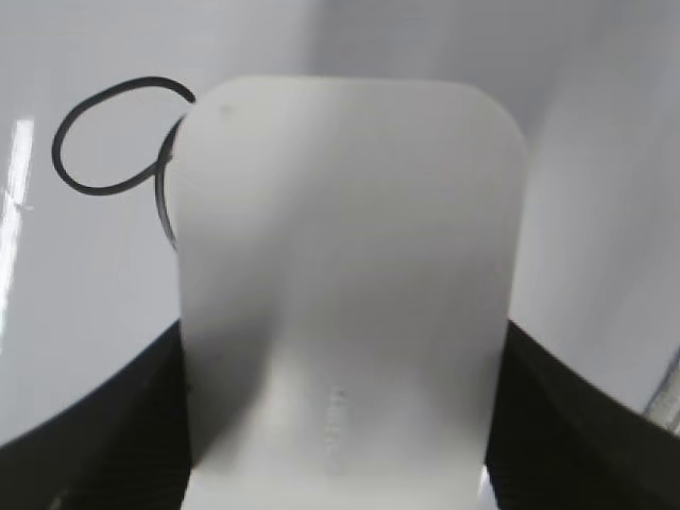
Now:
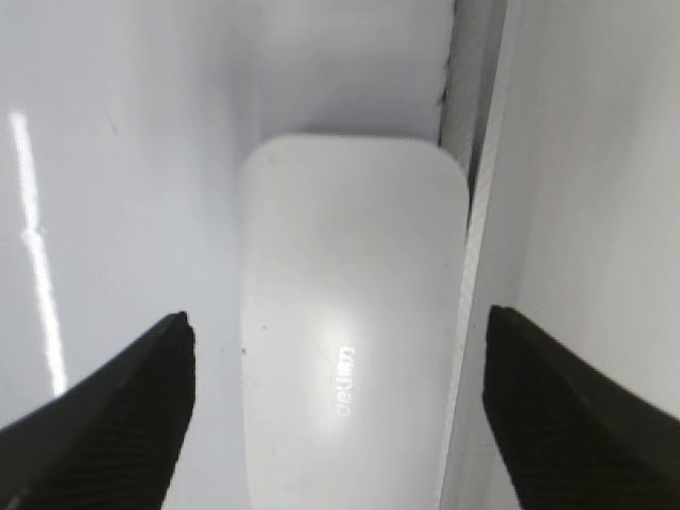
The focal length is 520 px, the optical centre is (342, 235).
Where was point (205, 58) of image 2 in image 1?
out of view
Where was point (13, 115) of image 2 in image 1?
out of view
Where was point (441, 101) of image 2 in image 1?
out of view
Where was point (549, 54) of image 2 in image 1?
out of view
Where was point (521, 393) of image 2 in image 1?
on the gripper
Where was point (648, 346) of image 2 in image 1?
out of view
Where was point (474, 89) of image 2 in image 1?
out of view
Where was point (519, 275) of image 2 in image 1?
out of view
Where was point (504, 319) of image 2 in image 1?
on the gripper
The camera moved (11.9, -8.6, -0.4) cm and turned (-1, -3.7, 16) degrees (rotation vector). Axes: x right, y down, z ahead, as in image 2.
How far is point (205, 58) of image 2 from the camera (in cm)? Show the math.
In image 1: out of view, so can't triangulate
Depth by eye ≈ 15.1 cm
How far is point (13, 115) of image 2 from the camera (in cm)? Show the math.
In image 1: out of view, so can't triangulate
Depth by eye ≈ 15.9 cm
